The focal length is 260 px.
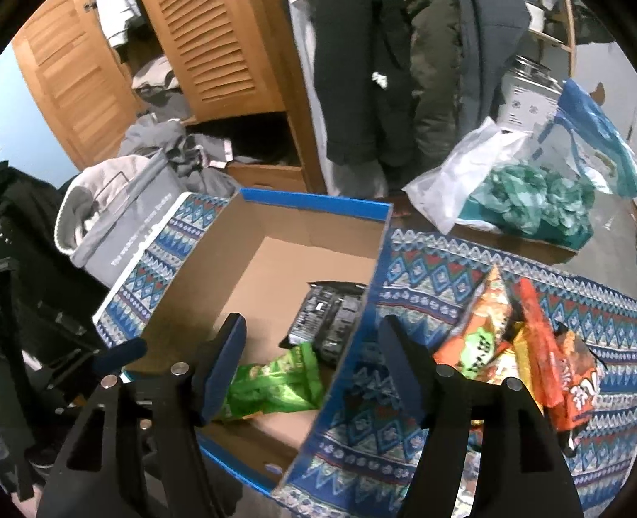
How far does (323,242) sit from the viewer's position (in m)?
0.39

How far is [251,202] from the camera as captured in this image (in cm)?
37.3

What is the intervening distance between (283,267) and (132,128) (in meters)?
0.81

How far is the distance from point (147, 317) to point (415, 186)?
0.61m

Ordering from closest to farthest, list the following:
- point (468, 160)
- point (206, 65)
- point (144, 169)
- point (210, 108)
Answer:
point (468, 160), point (144, 169), point (206, 65), point (210, 108)

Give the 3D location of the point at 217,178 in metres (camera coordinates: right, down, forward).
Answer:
(-0.386, -0.309, 0.896)

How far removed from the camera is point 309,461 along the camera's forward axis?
203 mm

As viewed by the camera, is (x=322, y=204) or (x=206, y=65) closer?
(x=322, y=204)

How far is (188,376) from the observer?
0.07 meters

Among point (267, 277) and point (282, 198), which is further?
point (267, 277)

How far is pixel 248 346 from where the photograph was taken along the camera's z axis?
1.092 ft

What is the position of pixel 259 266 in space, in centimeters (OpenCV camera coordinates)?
(-9.5, 1.3, 41.0)

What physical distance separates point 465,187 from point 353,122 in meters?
0.26

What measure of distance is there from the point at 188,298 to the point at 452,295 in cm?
35.1

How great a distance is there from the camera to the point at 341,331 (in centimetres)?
28.8

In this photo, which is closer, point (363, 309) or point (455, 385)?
point (455, 385)

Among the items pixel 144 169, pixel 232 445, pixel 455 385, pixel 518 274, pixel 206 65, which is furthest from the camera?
pixel 206 65

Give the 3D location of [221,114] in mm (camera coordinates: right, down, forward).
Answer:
(-313, -470, 696)

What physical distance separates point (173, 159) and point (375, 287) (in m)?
0.85

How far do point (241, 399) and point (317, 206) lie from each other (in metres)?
0.25

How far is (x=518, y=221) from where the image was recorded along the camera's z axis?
327 mm

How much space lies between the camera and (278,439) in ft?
0.81

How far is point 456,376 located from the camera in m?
0.07
